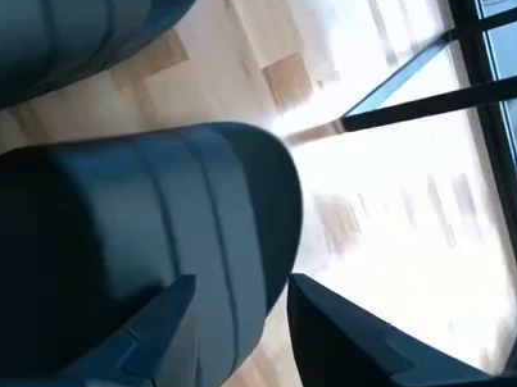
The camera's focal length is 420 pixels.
the black slide at <19, 50> lateral side relative to the gripper - left
the black slide at <19, 50> approach depth from fingertips - 1.4 cm
Up/down (gripper camera) from the gripper's centerline to the black slide at <19, 50> - up
